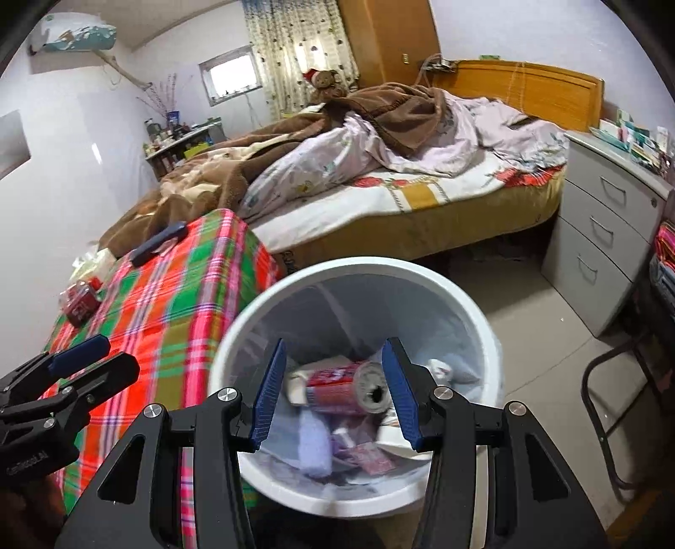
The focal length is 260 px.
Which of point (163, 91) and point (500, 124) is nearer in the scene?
point (500, 124)

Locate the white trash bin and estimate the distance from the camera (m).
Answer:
(270, 296), 0.259 m

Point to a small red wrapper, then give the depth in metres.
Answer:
(373,458), 0.199 metres

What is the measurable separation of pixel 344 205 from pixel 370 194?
3.15 inches

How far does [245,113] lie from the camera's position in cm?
210.7

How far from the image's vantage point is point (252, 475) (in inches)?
5.19

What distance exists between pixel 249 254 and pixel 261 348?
0.236 metres

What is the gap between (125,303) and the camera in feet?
1.094

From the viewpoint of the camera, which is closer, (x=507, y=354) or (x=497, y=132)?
(x=507, y=354)

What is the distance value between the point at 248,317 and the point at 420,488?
0.683 feet

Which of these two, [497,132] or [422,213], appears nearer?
[422,213]

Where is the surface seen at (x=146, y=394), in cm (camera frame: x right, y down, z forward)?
(-19.4, 12.0, 20.2)

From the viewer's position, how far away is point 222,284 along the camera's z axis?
1.055 feet

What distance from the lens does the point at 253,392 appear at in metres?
0.079

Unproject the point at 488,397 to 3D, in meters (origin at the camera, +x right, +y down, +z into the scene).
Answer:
(0.105, 0.078, 0.137)

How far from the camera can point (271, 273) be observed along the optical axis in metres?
0.532

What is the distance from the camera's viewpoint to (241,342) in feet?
0.763

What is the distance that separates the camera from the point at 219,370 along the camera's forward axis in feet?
0.664

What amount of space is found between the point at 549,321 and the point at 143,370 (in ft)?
3.335

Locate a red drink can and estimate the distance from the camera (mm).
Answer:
(350,387), 198 mm
